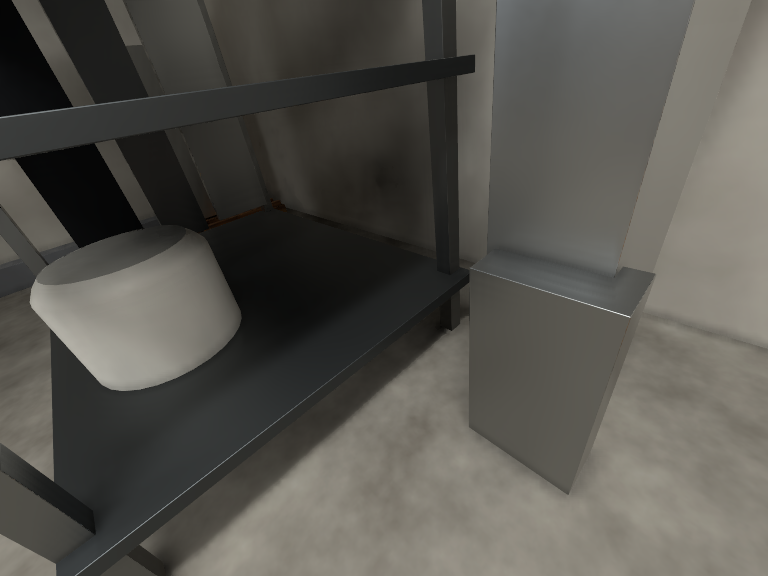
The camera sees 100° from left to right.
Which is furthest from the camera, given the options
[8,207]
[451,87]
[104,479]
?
[8,207]

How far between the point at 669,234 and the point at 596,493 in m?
0.873

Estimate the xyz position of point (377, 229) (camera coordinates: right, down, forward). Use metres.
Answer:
(-0.045, -0.408, 2.240)

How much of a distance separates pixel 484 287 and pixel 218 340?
80.2 cm

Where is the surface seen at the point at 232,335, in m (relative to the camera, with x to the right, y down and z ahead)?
(-0.491, 0.154, 1.041)

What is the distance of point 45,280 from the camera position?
79.3cm

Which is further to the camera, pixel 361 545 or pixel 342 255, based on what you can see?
pixel 342 255

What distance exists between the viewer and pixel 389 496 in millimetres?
829

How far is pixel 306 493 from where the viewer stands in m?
0.864

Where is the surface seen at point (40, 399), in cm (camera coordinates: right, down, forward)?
(-141.1, 45.8, 131.9)

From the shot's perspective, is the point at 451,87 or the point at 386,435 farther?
the point at 386,435

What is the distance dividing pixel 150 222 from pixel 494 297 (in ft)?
10.052

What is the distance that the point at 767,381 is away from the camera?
94.8cm

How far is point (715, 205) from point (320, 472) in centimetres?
141.5

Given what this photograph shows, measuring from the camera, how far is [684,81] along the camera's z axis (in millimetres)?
462

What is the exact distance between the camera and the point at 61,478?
701mm

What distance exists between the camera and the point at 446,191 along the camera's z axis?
101.1 centimetres

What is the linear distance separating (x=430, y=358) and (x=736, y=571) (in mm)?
829

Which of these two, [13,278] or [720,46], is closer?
[720,46]

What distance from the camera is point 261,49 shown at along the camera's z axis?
7.326ft

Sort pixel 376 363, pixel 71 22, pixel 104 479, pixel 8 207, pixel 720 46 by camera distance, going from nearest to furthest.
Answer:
pixel 720 46 < pixel 104 479 < pixel 376 363 < pixel 71 22 < pixel 8 207

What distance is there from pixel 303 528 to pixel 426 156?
62.65 inches

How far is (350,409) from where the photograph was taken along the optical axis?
106.9 cm
